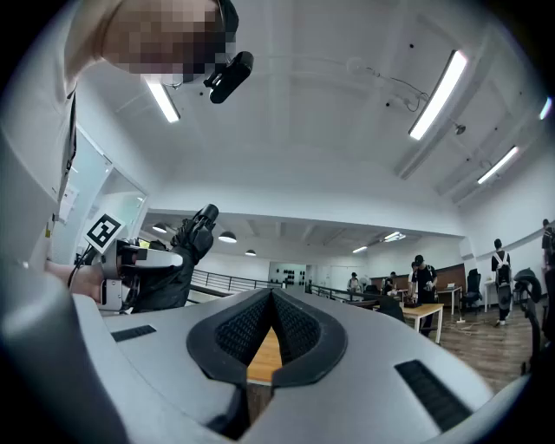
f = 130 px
point (316,254) distance from viewpoint: 705 cm
point (261,186) distance from viewpoint: 216 cm
point (248,136) distance from viewpoint: 233 cm
point (241,240) distance from viewpoint: 732 cm
point (251,194) distance from viewpoint: 210 cm
